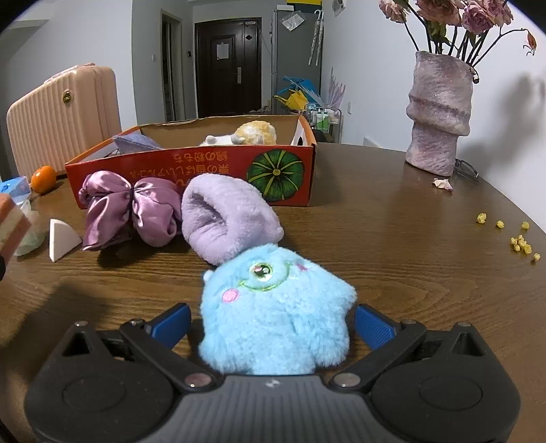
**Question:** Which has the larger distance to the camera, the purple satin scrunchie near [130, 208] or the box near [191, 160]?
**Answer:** the box

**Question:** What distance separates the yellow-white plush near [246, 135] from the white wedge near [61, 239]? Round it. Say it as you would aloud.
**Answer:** twenty-five centimetres

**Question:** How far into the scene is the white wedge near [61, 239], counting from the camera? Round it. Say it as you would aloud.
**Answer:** twenty centimetres

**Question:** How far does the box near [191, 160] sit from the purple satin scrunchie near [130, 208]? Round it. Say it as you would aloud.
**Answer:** eight centimetres

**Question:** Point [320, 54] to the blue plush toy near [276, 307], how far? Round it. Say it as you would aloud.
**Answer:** three hundred four centimetres

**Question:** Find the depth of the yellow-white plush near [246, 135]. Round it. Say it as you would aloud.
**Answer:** twenty-nine centimetres

